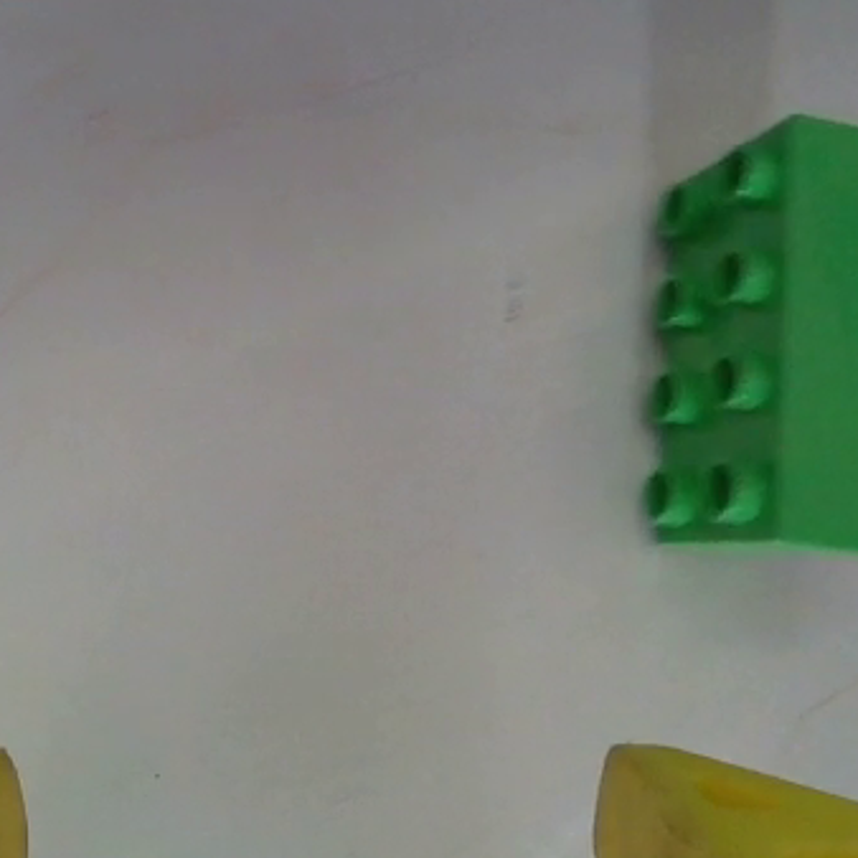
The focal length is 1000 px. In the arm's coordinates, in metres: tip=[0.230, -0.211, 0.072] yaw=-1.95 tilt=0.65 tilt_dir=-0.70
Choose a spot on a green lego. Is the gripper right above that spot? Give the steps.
Green lego: pixel (775, 308)
Spot straight below the gripper: (220, 724)
Error right in the picture ≈ 0.075 m
Error up in the picture ≈ 0.059 m
Picture right, in the arm's axes = (cos(yaw), sin(yaw)) = (cos(-1.95), sin(-1.95)) = (-0.370, -0.929)
Picture up, in the arm's axes = (-sin(yaw), cos(yaw)) = (0.929, -0.370)
Move = error right * picture right + error up * picture up = 0.075 * (-0.370, -0.929) + 0.059 * (0.929, -0.370) = (0.027, -0.092) m
New position = tip + move = (0.230, -0.211) + (0.027, -0.092) = (0.257, -0.303) m
Distance to move = sqrt(0.027^2 + (-0.092)^2) = 0.096 m
Lined up (within 0.02 m)? 0.096 >= 0.02, so no
